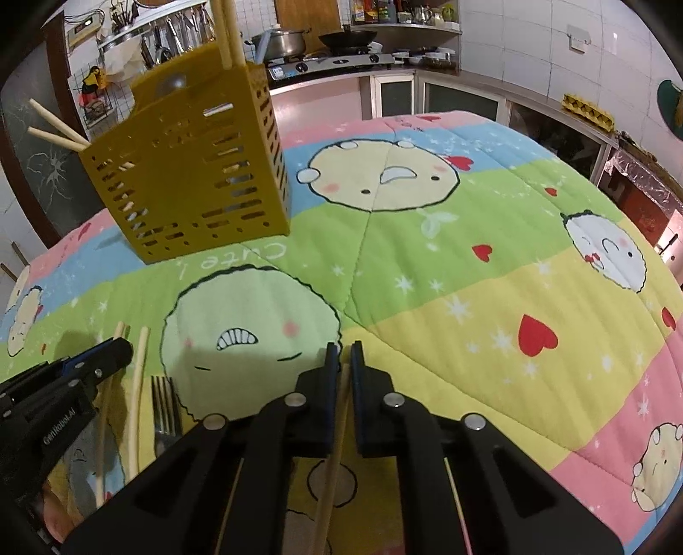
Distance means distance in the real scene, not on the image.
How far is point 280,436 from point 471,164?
27.9 cm

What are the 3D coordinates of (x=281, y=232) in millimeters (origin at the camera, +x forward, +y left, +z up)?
(200, 48, 38)

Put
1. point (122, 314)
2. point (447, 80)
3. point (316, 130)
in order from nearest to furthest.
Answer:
point (122, 314) → point (316, 130) → point (447, 80)

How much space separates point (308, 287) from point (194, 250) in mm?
118

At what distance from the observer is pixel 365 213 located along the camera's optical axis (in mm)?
197

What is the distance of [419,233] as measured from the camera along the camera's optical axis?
0.174 m

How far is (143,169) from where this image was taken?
13.7 cm

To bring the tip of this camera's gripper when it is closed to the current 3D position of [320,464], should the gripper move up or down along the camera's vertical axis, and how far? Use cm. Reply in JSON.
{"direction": "down", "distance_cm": 4.6}

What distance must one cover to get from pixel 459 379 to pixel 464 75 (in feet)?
5.255

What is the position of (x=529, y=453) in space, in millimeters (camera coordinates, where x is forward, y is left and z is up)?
(81, -89, -83)

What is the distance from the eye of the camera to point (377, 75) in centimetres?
101.1

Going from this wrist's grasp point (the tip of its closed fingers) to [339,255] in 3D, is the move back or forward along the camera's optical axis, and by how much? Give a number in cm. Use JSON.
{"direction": "forward", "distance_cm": 4.4}

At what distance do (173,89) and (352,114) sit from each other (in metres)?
1.244

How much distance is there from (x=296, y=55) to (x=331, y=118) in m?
0.387

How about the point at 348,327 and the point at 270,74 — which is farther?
the point at 270,74

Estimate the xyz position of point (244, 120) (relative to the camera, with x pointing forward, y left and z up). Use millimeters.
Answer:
(133, 61, 99)

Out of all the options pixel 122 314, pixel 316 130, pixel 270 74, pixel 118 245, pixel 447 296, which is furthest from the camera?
pixel 270 74

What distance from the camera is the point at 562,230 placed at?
158mm

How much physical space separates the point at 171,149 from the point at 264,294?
121 mm

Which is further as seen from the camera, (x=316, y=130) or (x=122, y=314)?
(x=316, y=130)

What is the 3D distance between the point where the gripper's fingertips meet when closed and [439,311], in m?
0.056

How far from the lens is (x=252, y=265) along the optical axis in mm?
178

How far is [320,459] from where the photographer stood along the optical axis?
3.90 inches

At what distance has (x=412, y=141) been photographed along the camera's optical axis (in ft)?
0.886

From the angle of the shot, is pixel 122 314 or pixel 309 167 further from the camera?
pixel 309 167

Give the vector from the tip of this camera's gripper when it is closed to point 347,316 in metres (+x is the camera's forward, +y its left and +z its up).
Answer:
(0.016, -0.002, 0.017)

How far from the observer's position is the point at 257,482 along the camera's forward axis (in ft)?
0.138
